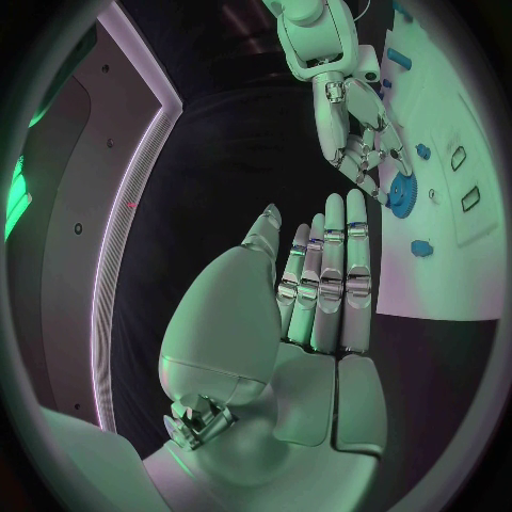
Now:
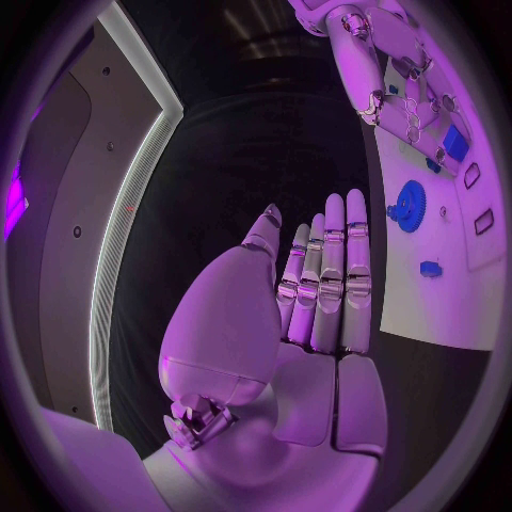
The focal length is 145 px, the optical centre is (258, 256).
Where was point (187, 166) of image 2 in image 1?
[187, 162]
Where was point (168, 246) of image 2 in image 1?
[168, 241]
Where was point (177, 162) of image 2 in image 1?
[177, 158]
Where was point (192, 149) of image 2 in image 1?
[192, 145]
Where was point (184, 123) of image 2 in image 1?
[183, 118]
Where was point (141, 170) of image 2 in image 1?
[141, 166]
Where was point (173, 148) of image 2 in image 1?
[172, 144]
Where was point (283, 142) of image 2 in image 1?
[282, 137]
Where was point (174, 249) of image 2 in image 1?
[175, 243]
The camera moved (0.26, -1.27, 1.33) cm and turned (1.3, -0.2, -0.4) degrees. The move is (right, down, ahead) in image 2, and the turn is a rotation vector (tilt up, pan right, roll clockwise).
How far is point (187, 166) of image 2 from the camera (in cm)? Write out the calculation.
In image 1: (187, 162)
Lens distortion: too large to triangulate
Depth by eye ~ 89.5 cm
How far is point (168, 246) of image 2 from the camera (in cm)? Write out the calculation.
In image 1: (168, 241)
Lens distortion: too large to triangulate
Depth by eye ~ 75.6 cm
